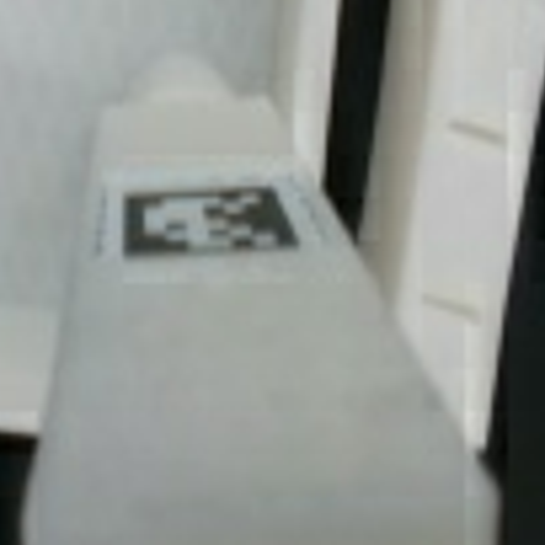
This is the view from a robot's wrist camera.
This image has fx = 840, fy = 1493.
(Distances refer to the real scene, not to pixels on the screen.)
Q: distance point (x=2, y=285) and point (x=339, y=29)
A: Just about 0.081 m.
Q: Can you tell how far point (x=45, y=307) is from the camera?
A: Approximately 0.184 m.
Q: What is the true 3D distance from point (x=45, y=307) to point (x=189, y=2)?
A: Looks like 0.050 m.
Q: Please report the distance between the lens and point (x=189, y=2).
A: 0.178 m.
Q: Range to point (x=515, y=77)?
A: Around 0.166 m.
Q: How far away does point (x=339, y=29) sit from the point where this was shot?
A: 0.186 m from the camera.
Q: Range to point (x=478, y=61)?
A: The depth is 0.164 m.
